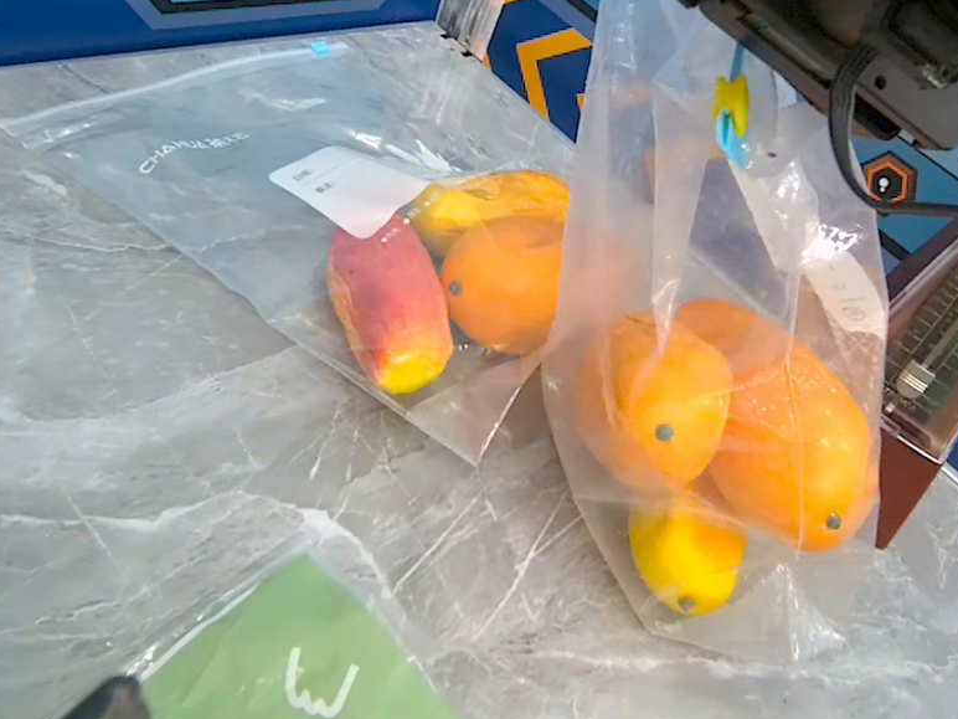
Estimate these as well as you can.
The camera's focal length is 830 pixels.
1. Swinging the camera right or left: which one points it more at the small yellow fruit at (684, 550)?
right
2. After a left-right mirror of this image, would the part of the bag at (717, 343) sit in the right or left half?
left
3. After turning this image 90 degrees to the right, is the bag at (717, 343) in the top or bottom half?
bottom
